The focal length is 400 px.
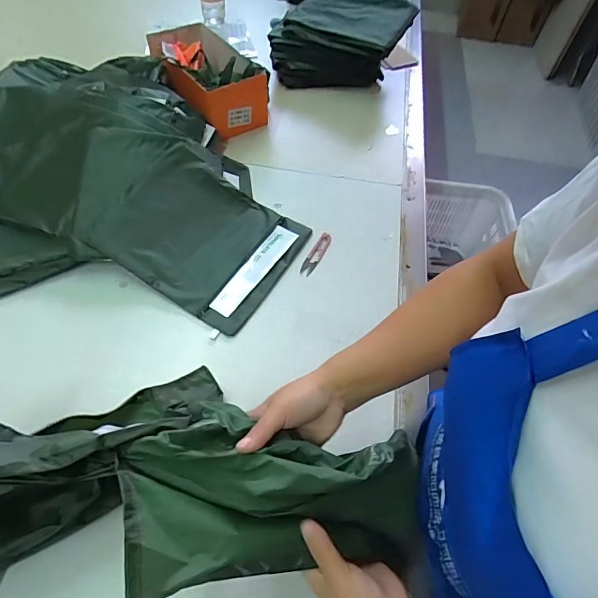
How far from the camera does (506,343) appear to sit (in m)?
0.250

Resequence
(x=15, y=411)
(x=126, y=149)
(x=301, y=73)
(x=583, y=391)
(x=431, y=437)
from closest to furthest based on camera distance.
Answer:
(x=583, y=391)
(x=431, y=437)
(x=15, y=411)
(x=126, y=149)
(x=301, y=73)

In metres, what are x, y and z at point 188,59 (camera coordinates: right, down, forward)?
(-0.277, -0.602, 1.014)

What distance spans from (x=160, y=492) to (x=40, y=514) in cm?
15.3

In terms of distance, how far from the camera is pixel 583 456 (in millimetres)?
200

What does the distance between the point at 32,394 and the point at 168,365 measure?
18.6 cm

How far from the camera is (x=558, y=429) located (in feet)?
0.695

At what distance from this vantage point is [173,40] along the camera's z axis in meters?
1.000

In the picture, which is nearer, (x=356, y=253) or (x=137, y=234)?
(x=137, y=234)

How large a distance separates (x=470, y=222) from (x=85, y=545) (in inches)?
72.99

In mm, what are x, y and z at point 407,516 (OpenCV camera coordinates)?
(115, 231, 428)

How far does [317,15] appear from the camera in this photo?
1120 millimetres

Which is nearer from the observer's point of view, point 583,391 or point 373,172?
point 583,391

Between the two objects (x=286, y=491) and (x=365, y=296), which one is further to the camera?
(x=365, y=296)

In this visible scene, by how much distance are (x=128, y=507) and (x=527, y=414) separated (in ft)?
1.061

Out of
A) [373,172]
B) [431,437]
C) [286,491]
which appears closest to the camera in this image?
[286,491]

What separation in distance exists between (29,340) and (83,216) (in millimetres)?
221

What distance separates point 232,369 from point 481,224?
1644 millimetres

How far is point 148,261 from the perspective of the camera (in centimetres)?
68.1

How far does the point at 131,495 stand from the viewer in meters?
0.357

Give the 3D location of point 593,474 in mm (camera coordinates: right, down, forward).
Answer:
(142, 85, 194)

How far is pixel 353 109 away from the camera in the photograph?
3.753ft

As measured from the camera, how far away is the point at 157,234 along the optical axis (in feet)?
2.286
